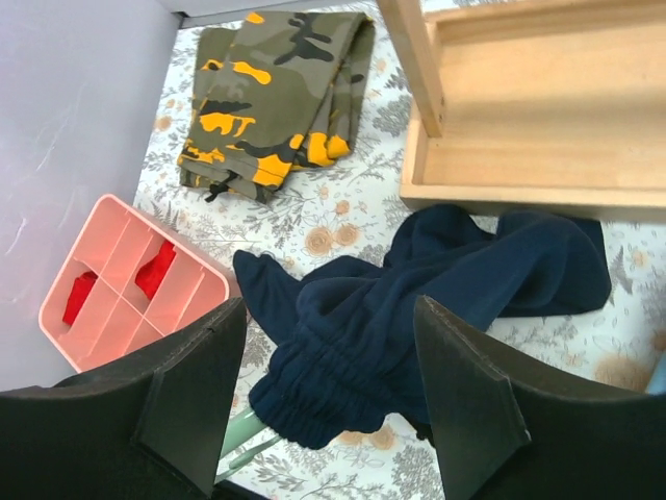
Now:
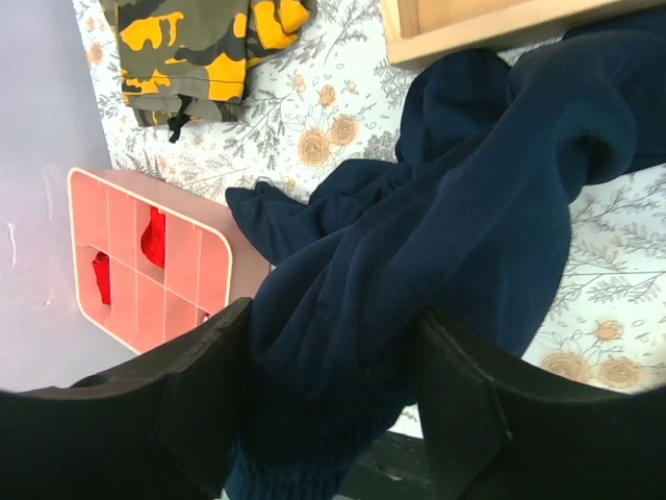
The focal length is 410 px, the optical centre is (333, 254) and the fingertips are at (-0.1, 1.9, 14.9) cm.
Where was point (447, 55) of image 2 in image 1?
[438, 204]
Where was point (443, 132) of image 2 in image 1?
[422, 252]
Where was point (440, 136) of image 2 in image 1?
[420, 255]
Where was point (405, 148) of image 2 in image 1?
[392, 257]
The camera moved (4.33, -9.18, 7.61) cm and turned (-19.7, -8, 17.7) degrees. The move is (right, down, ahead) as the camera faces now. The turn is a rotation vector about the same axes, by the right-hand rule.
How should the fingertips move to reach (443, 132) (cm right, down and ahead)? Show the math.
Same point in image 1: (422, 252)
Lens distortion: small
Without the rotation = (422, 252) rotated by (19.7, 8, -17.7) degrees = (464, 63)
Disparity in y = 63 - 132 = -69 px
Pixels from centre = 63 - 254 = -191 px
Depth = (focal length * move down - pixels from centre * move ahead) / disparity = (410 * (-9.18) - (-191) * 7.61) / (-69) = (-3763.8 - (-1453.51)) / (-69) = -2310.29 / (-69) = 33.5 cm
Right of the camera = (x - centre x) * depth / focal length = (443 - 333) * 33.5 / 410 = 9.0 cm
Down from the camera = (y - centre y) * depth / focal length = (132 - 254) * 33.5 / 410 = -10.0 cm
Offset = (right, down, depth) - fingertips = (9.0, -10.0, 33.5) - (-0.1, 1.9, 14.9) = (9.1, -11.9, 18.6) cm
Between the fingers? no
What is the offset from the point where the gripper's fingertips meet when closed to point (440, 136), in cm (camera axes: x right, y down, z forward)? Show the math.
Same point in image 1: (420, 255)
Lens distortion: small
Without the rotation = (420, 255) rotated by (19.7, 8, -17.7) degrees = (463, 67)
Disparity in y = 67 - 136 = -69 px
Pixels from centre = 67 - 254 = -187 px
Depth = (focal length * move down - pixels from centre * move ahead) / disparity = (410 * (-9.18) - (-187) * 7.61) / (-69) = (-3763.8 - (-1423.07)) / (-69) = -2340.73 / (-69) = 33.9 cm
Right of the camera = (x - centre x) * depth / focal length = (440 - 333) * 33.9 / 410 = 8.8 cm
Down from the camera = (y - centre y) * depth / focal length = (136 - 254) * 33.9 / 410 = -9.8 cm
Offset = (right, down, depth) - fingertips = (8.8, -9.8, 33.9) - (-0.1, 1.9, 14.9) = (8.9, -11.7, 19.0) cm
Between the fingers? no
